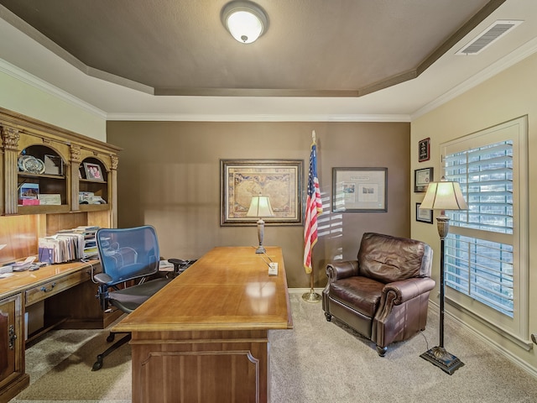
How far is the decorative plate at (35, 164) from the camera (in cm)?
196.1
